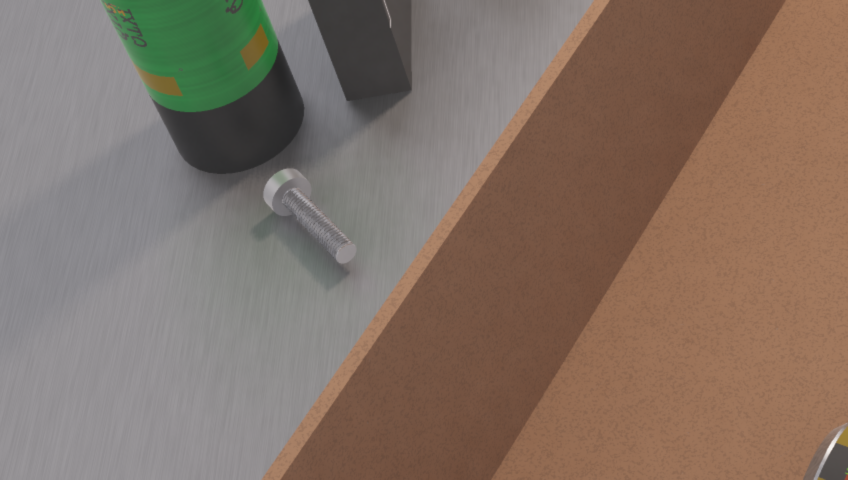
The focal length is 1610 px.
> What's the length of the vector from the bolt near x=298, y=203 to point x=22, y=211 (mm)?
138 mm.
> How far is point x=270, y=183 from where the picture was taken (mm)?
667 mm.
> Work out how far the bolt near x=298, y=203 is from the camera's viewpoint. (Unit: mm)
662 mm.
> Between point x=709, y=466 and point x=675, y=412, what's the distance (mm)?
25 mm.
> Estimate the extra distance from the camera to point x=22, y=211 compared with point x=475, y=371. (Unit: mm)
181 mm.
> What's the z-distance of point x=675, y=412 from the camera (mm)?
572 mm.
